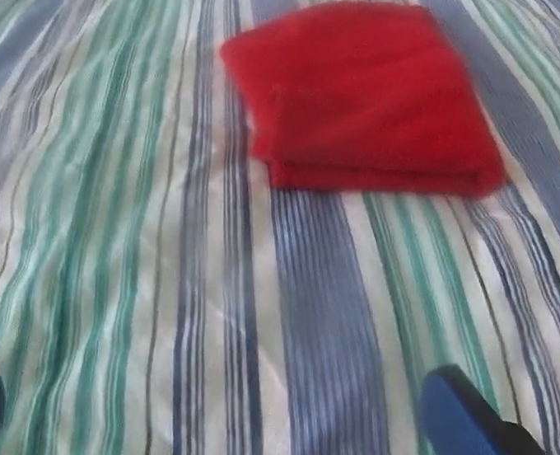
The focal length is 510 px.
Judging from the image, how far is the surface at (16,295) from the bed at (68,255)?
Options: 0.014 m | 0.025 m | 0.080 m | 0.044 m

0.044 m

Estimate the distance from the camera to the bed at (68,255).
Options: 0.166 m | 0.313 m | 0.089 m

0.313 m

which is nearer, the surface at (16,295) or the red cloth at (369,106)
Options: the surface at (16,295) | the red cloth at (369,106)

the surface at (16,295)

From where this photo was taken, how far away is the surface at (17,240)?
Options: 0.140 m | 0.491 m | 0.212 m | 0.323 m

0.323 m

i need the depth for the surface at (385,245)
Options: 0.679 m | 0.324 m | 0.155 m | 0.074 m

0.324 m

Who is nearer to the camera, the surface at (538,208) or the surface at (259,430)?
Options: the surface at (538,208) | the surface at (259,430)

the surface at (259,430)

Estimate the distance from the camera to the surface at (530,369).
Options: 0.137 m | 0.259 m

0.259 m

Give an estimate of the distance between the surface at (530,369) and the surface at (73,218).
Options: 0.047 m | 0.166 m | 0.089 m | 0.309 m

0.309 m

